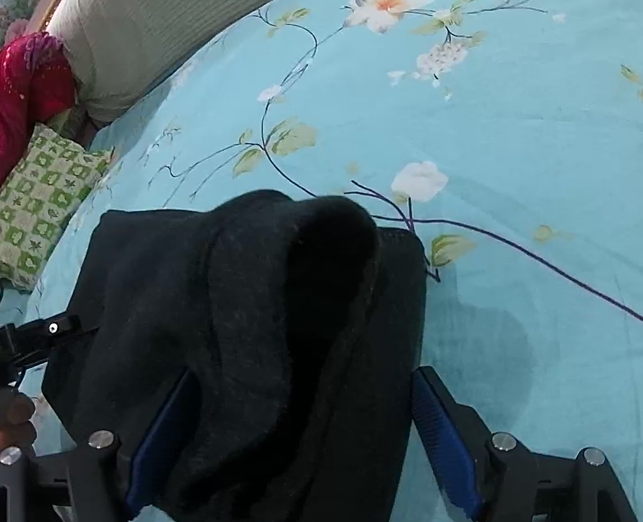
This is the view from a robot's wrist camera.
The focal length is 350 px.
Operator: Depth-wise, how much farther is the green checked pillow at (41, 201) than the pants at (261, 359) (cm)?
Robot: 41.6 centimeters
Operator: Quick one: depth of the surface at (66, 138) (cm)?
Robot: 65.2 centimeters
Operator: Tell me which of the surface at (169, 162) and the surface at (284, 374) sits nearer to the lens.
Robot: The surface at (284, 374)
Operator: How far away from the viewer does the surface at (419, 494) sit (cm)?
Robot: 8.9 centimeters
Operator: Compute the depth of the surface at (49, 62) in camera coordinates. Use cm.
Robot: 47.7 centimeters
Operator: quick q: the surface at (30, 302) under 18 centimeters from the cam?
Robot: No
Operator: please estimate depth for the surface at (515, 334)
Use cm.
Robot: 10.1 centimeters
